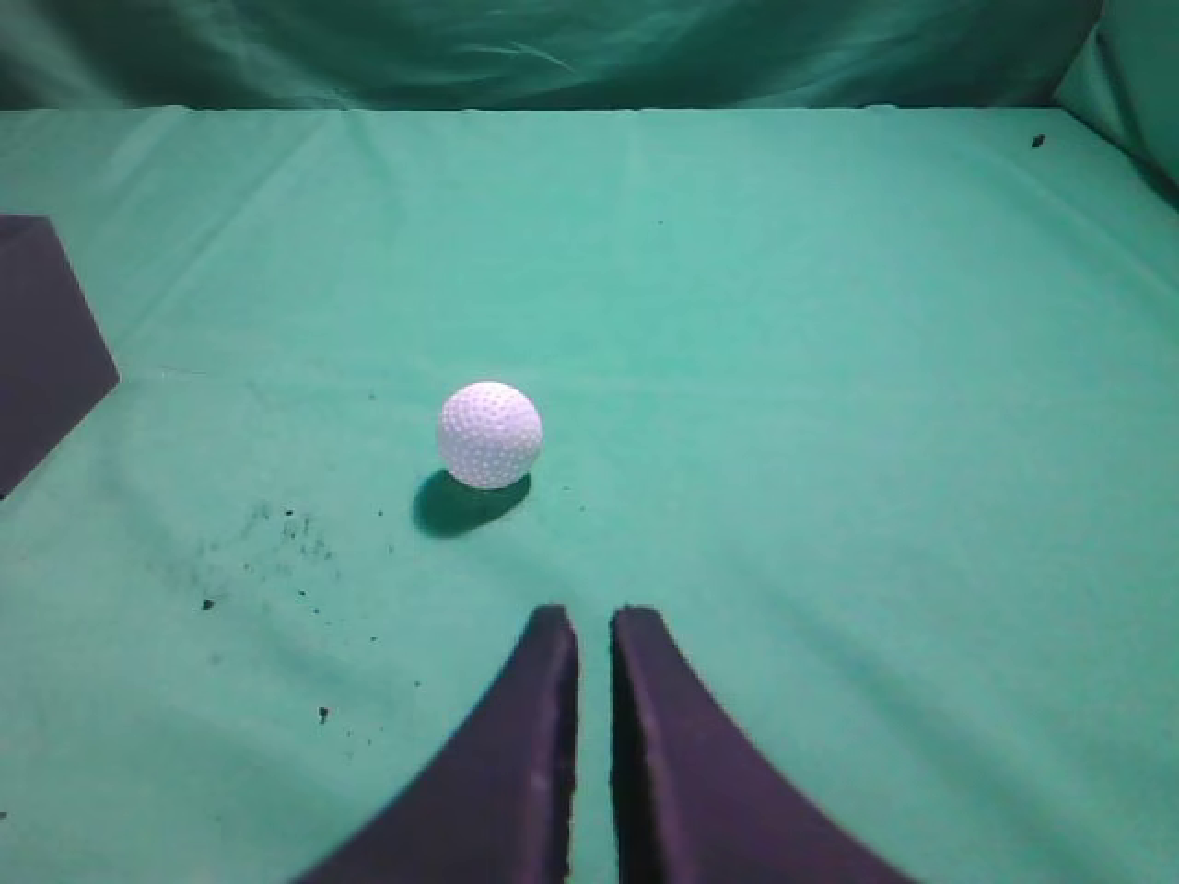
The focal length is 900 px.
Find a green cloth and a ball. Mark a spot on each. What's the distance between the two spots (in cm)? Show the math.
Green cloth: pixel (829, 371), depth ≈ 39.2 cm
Ball: pixel (490, 435), depth ≈ 31.5 cm
Difference across the image ≈ 14.1 cm
Depth difference = 39.2 - 31.5 = 7.7 cm
Total distance = sqrt(difference across the image^2 + depth difference^2) = sqrt(14.1^2 + 7.7^2) = 16.1 cm
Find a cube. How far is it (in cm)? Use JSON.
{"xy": [41, 341], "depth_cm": 36.3}
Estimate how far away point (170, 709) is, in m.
0.269
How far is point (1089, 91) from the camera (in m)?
0.612
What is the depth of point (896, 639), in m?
0.279
